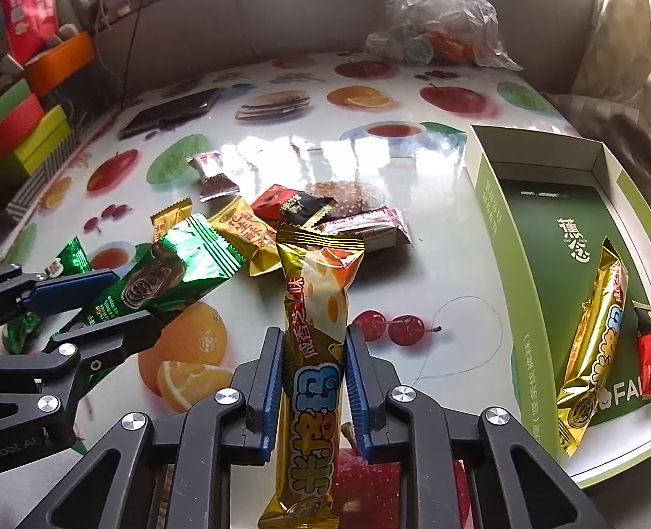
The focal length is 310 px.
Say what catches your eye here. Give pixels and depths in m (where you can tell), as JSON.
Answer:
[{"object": "long gold snack bar", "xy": [312, 366], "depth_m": 0.104}, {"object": "green box", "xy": [504, 234], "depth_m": 0.161}, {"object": "curtain", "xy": [641, 113]}]

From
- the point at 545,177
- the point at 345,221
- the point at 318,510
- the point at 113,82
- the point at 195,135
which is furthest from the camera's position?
the point at 113,82

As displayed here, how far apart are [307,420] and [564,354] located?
144 millimetres

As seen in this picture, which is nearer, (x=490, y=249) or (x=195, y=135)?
(x=490, y=249)

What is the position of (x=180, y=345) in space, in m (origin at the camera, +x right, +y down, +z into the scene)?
(-0.087, 0.050, 0.170)

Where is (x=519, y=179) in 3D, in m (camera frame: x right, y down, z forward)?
(0.159, -0.067, 0.211)

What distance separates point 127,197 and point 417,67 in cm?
42.8

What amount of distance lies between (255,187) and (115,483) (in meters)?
0.234

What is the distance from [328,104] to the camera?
32.4cm

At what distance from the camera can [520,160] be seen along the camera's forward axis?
0.216 metres

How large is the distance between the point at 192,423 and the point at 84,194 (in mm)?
382

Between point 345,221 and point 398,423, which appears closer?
point 398,423

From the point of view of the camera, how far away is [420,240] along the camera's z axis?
0.635 ft

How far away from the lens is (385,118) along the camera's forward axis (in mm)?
292

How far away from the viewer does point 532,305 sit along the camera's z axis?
0.125 metres

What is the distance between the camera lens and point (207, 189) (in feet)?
0.771

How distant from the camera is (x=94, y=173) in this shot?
1.076ft

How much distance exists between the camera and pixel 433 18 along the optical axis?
1.046ft
